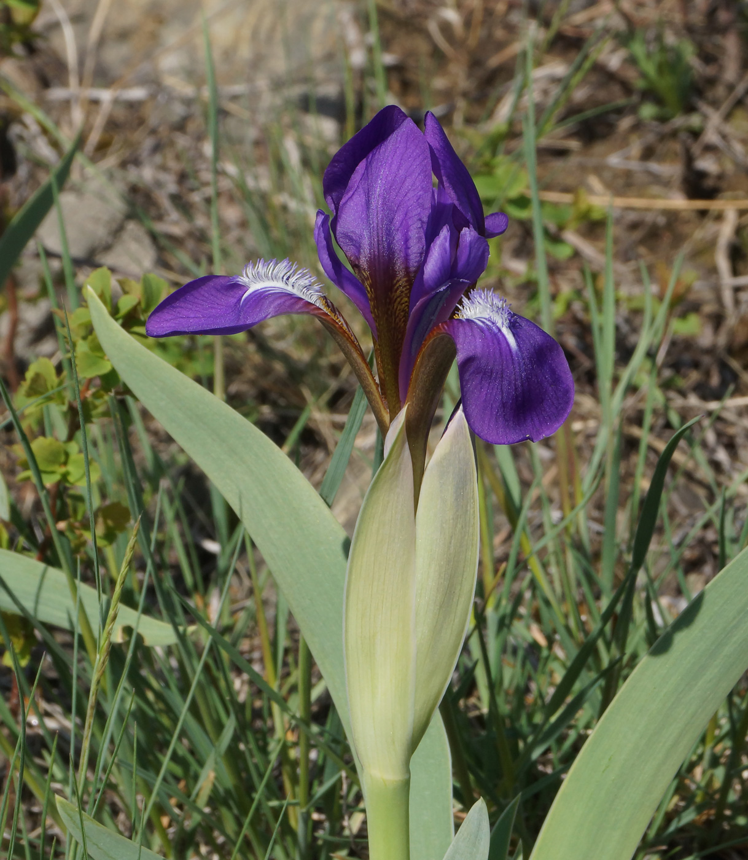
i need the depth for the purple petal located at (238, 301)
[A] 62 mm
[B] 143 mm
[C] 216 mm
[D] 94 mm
C
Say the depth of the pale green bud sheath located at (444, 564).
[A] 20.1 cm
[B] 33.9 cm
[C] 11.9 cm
A
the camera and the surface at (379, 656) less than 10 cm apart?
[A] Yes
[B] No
B
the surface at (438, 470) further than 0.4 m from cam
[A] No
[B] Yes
A
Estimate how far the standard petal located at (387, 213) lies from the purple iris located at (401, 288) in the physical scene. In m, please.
0.013 m
